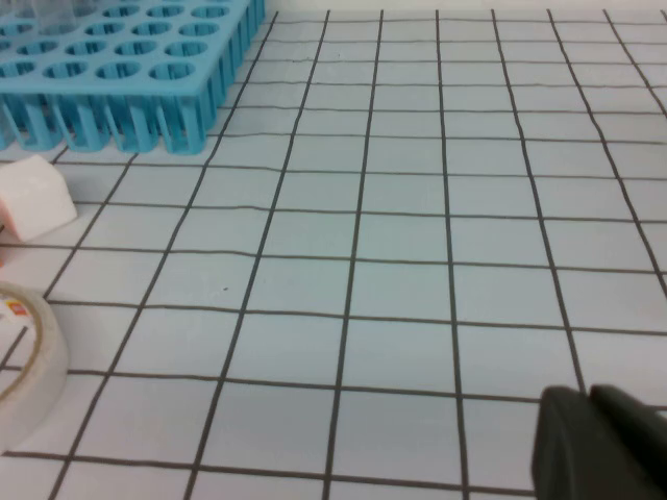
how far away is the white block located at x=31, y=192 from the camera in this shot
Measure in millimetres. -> Maybe 336 millimetres.
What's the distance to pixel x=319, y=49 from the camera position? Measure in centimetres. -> About 52.6 centimetres.
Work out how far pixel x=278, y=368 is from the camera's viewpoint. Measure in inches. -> About 10.9 inches.
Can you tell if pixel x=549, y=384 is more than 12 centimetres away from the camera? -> yes
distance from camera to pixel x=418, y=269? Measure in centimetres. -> Depth: 32.2 centimetres.
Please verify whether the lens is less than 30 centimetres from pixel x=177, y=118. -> no
